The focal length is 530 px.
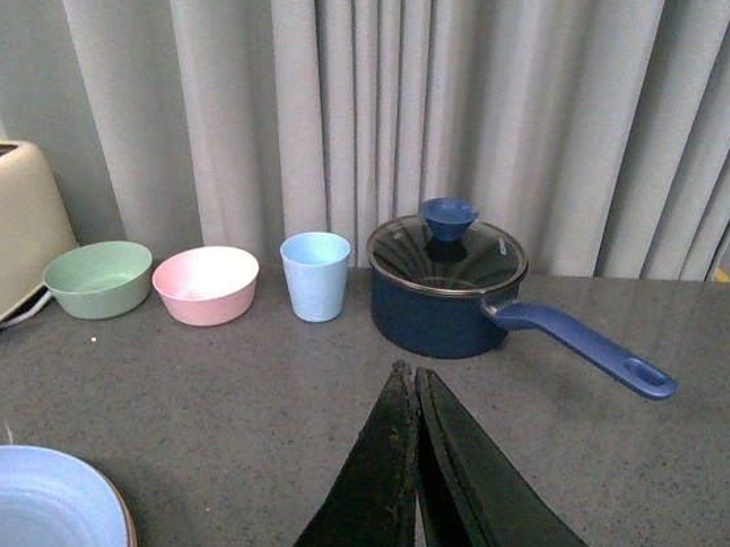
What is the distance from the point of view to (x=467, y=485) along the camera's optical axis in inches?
2.68

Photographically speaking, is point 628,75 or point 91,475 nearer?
point 91,475

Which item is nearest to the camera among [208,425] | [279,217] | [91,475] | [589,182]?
[91,475]

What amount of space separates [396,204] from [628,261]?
0.315m

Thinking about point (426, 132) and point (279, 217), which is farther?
point (279, 217)

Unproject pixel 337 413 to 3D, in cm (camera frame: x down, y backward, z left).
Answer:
(12.7, -47.7, 2.5)

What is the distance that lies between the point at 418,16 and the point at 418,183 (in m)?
0.188

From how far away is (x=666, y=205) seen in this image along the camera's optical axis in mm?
650

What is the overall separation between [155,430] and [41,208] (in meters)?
0.333

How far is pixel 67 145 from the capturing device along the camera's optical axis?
2.142 feet

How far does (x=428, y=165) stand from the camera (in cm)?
63.0

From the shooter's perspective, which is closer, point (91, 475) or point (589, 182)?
point (91, 475)

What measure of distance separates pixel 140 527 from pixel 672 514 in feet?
1.294

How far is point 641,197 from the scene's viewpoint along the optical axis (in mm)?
634

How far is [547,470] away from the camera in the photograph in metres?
0.429

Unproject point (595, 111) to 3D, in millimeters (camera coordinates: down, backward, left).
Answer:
(-183, -589, -259)

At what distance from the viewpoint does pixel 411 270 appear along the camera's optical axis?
535 millimetres

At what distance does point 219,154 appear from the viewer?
0.610 m

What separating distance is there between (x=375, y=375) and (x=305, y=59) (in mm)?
338

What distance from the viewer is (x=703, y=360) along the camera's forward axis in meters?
0.556

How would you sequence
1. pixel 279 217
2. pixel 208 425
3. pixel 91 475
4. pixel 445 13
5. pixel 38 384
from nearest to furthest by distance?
1. pixel 91 475
2. pixel 208 425
3. pixel 38 384
4. pixel 445 13
5. pixel 279 217

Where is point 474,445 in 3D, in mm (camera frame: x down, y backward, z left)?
(25, -76, -16)

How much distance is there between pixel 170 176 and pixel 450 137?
358mm
